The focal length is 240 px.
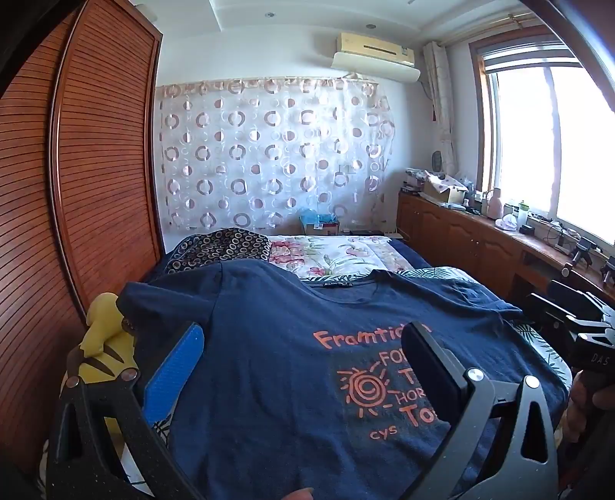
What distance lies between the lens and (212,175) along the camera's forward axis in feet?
6.124

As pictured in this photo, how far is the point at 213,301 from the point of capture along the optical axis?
297mm

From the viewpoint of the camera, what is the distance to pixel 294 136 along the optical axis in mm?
1830

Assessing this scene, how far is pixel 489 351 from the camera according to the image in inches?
10.49

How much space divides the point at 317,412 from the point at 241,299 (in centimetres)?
17.4

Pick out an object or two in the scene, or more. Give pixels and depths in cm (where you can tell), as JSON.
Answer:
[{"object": "navy T-shirt", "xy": [277, 308], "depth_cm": 33.7}, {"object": "yellow plush toy", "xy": [104, 346]}, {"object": "brown slatted wardrobe", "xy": [77, 173]}]

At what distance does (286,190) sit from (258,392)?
6.336ft

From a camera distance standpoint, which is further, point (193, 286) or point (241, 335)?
point (193, 286)

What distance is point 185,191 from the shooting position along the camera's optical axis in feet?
6.176

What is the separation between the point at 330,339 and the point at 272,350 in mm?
86

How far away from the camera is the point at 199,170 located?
183.1 cm

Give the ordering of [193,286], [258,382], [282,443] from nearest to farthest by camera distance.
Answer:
[282,443], [258,382], [193,286]

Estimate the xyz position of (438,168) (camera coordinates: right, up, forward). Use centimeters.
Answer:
(133.1, 89.3, 192.8)

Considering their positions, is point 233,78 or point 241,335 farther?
point 233,78

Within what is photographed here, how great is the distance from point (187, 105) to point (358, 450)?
2324mm

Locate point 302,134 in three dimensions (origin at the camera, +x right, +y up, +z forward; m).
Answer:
(0.004, 1.068, 1.830)

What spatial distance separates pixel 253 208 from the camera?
2026mm

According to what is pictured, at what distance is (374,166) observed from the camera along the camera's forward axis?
200.1 centimetres
